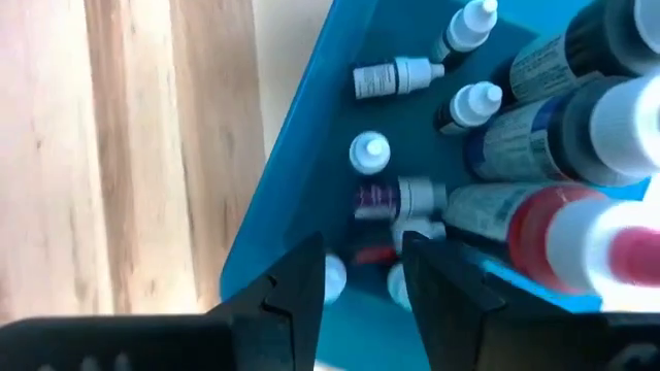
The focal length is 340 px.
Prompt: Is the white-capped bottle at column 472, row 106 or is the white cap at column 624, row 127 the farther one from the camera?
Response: white-capped bottle

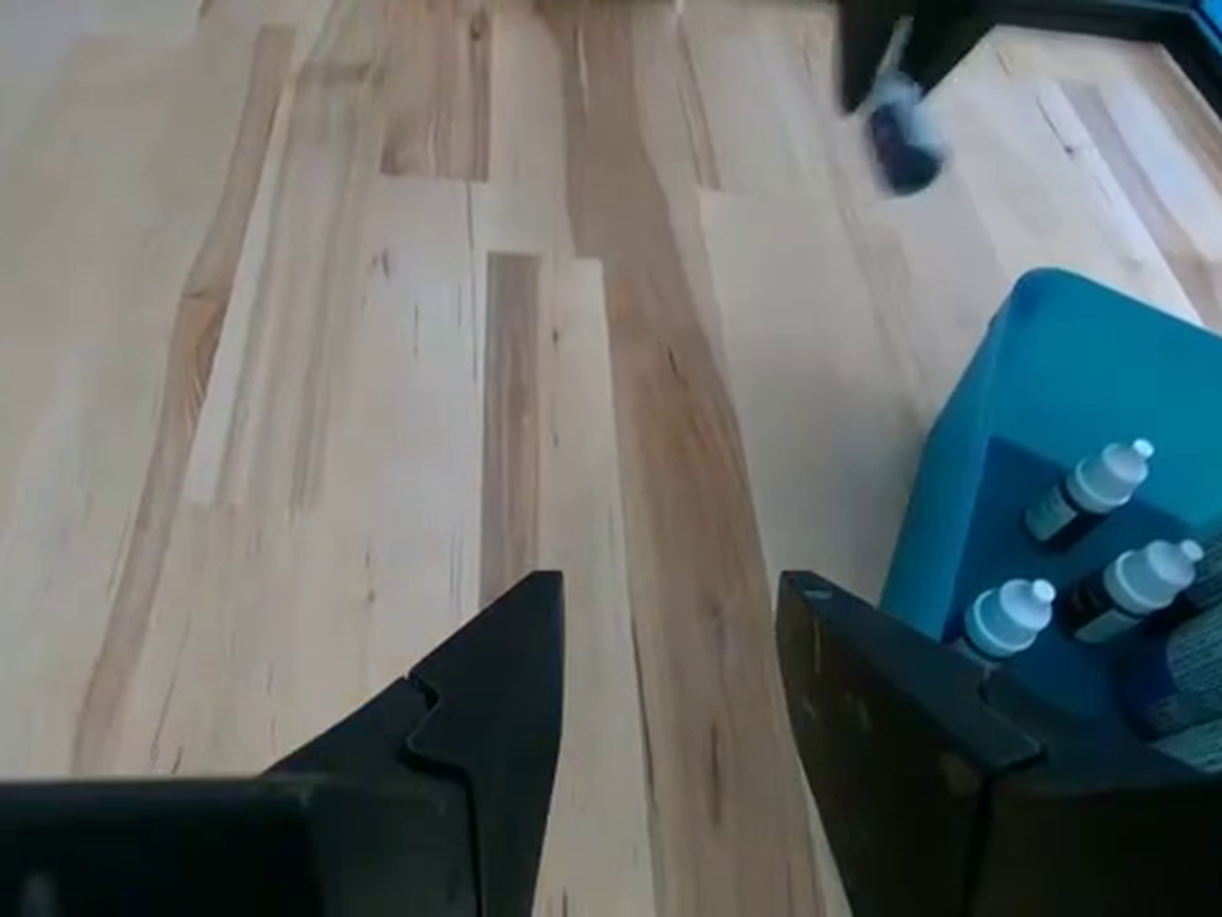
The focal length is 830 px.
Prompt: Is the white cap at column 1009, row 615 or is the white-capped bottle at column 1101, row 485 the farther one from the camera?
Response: white-capped bottle

